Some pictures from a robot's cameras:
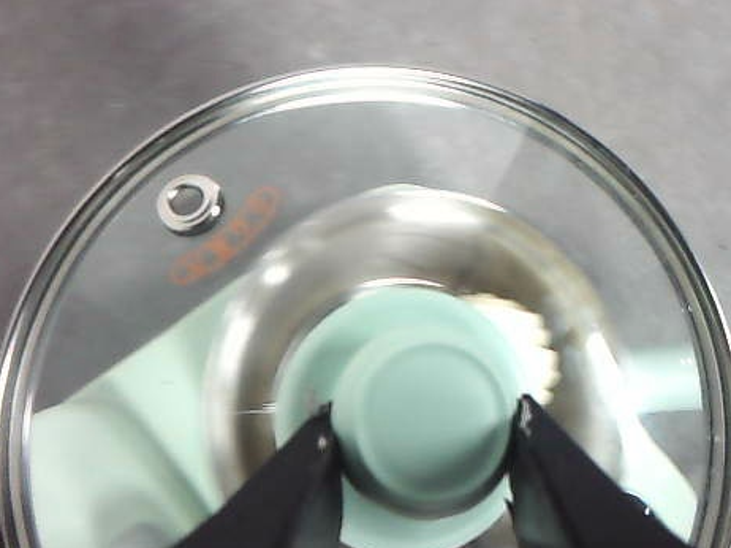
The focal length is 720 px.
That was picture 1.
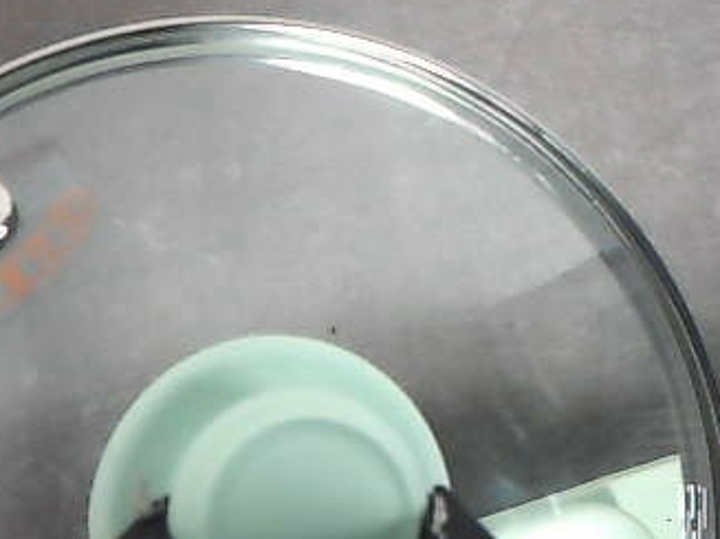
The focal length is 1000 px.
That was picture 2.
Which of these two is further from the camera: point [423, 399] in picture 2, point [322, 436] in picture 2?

It's point [423, 399] in picture 2.

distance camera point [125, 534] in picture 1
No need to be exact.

Estimated at 28 cm.

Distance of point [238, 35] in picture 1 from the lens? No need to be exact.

Around 43 cm.

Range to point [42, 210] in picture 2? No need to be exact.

It's about 16 cm away.

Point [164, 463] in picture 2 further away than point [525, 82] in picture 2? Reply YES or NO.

NO

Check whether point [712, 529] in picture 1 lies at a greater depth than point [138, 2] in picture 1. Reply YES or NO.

NO

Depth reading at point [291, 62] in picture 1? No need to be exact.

Maybe 43 cm.

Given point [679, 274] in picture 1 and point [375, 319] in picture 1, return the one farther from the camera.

Point [679, 274] in picture 1 is the more distant one.

